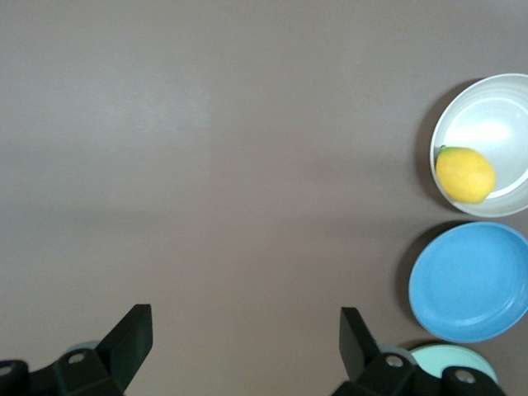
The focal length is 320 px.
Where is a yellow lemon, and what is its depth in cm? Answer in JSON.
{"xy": [464, 173], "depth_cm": 42.3}
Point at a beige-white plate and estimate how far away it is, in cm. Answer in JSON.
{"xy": [487, 123], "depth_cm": 45.7}
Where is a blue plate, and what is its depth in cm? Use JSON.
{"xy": [474, 280], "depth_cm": 49.9}
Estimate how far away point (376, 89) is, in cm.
45.3
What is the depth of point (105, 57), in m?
0.445
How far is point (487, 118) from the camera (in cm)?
45.6
